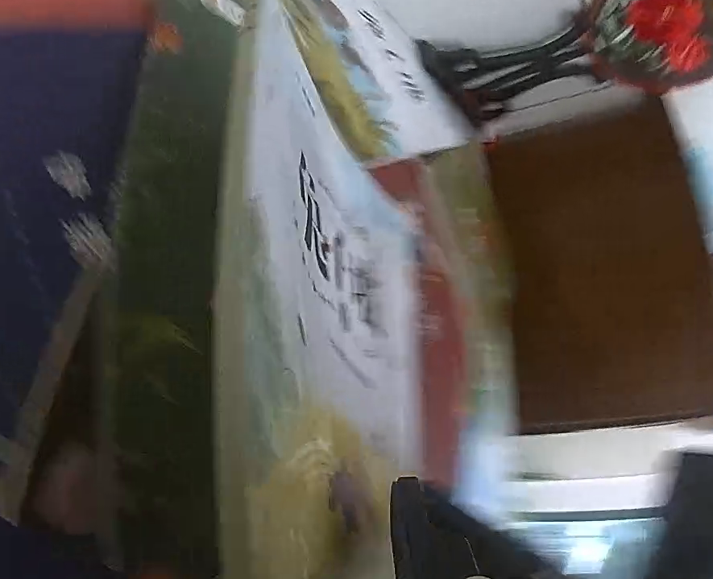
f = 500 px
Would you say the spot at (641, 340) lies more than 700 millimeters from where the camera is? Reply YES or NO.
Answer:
NO
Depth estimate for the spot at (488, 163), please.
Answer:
approx. 600 millimeters
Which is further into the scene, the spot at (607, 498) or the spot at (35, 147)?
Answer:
the spot at (607, 498)
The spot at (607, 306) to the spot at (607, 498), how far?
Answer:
approx. 1389 millimeters
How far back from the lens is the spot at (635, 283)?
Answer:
approx. 462 millimeters
